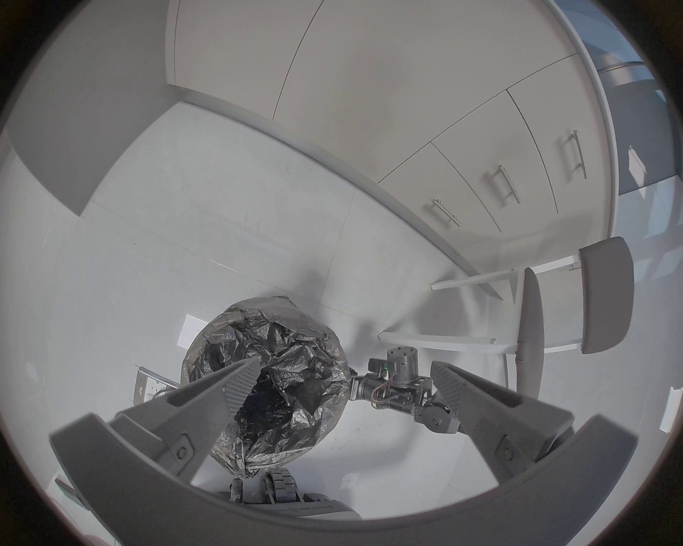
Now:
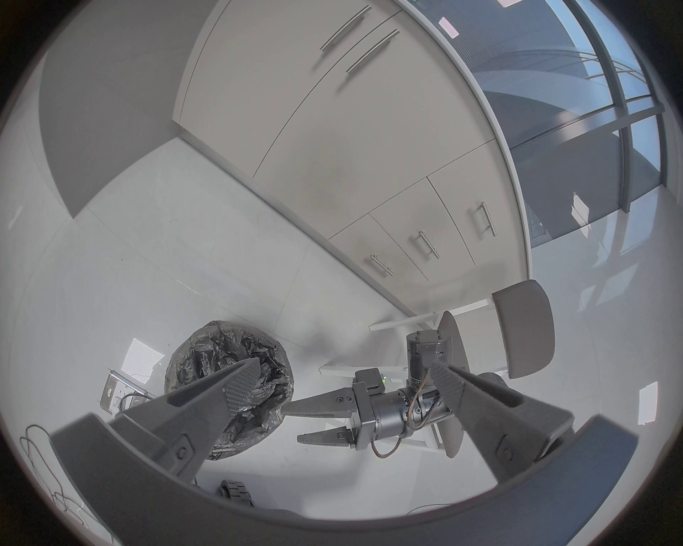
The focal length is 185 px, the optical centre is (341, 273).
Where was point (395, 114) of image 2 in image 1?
out of view
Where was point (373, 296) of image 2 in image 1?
[432, 251]
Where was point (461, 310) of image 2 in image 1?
[543, 268]
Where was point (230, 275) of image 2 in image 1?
[262, 238]
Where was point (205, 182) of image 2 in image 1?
[219, 139]
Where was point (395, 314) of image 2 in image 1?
[458, 272]
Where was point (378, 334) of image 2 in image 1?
[438, 296]
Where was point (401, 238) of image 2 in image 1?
[473, 176]
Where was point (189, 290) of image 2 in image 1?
[214, 264]
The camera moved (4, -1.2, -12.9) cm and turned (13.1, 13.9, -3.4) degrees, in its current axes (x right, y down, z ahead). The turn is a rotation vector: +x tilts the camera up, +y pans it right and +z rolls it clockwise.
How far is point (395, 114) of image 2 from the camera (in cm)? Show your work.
In image 1: out of view, so can't triangulate
Depth ≈ 35.0 cm
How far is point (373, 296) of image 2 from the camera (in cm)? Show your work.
In image 1: (432, 251)
Lens distortion: small
Corrected for the turn = (432, 251) rotated by (-13.1, -13.9, 3.4) degrees = (381, 297)
Parallax in x = 381 - 373 = 8 px, too small to triangulate
Depth ≈ 104.3 cm
